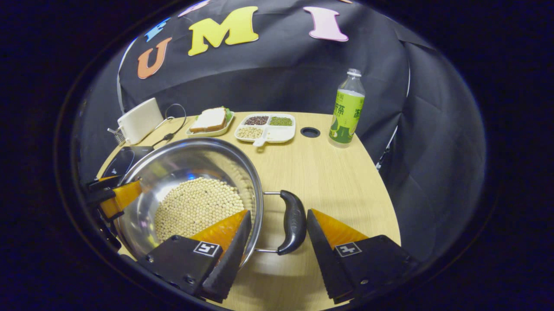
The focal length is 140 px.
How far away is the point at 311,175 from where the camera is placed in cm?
26.3

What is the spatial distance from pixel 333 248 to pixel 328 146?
0.980 ft

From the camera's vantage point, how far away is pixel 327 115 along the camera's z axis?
1.599 ft

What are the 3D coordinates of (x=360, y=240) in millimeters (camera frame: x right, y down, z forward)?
(56, 63, 65)

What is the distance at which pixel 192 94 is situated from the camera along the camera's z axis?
0.54 m

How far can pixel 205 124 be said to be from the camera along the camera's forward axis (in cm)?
37.1

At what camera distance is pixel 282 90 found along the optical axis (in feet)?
1.80

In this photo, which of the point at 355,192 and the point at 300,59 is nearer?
the point at 355,192

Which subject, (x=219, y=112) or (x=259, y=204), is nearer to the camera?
(x=259, y=204)

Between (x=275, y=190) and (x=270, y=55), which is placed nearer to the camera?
(x=275, y=190)

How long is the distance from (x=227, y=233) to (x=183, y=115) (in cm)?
76.0

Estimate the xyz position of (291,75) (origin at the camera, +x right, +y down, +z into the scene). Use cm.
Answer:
(6.1, -40.3, 49.2)

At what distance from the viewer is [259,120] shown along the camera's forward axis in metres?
0.43

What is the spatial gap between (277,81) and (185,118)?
44.0cm

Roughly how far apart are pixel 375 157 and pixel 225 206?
0.93 m

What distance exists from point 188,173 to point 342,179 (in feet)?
1.00

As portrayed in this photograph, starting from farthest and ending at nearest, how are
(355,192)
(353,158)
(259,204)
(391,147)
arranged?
(391,147), (353,158), (355,192), (259,204)

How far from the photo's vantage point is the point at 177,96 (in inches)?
21.13

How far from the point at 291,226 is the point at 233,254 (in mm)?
64

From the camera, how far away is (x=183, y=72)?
443 mm

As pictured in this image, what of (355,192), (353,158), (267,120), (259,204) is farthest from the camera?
(267,120)

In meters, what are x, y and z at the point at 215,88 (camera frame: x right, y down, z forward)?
(-0.297, -0.380, 0.535)

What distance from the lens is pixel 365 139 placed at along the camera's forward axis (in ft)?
2.19
